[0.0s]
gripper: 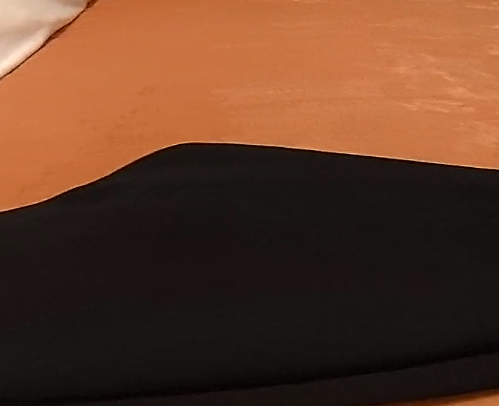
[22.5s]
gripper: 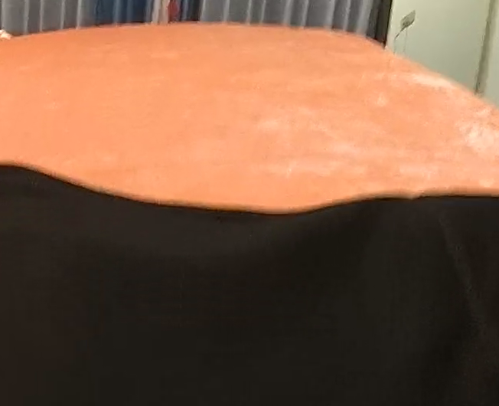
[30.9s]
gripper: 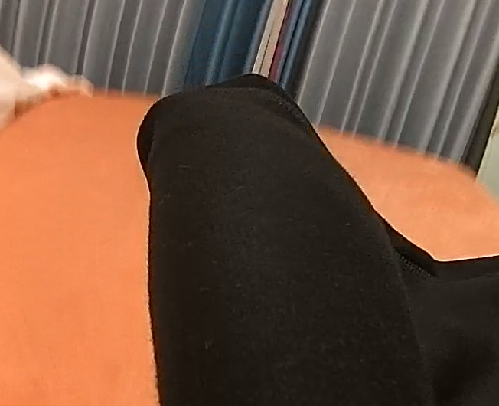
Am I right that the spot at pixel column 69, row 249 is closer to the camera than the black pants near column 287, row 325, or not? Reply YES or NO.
NO
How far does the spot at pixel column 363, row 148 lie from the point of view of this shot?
approximately 1269 millimetres
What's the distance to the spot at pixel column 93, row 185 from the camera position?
approximately 719 millimetres
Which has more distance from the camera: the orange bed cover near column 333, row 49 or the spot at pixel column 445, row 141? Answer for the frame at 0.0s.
the orange bed cover near column 333, row 49
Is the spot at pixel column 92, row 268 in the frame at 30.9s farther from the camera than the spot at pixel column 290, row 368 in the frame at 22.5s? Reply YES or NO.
YES
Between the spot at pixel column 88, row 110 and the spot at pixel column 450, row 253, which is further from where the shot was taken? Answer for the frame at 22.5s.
the spot at pixel column 88, row 110
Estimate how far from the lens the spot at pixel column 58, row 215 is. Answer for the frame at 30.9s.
approximately 609 millimetres
